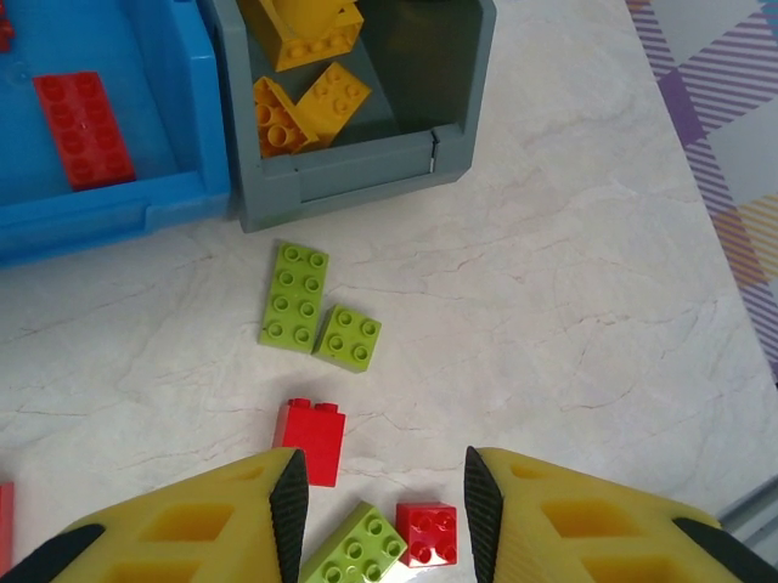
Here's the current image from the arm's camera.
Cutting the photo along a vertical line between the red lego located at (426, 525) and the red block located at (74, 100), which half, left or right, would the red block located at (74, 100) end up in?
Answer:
Left
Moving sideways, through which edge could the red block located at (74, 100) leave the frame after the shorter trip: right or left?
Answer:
Left
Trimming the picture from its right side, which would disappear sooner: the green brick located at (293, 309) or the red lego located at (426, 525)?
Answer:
The red lego
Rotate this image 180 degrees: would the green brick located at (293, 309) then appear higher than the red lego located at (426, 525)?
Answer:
No
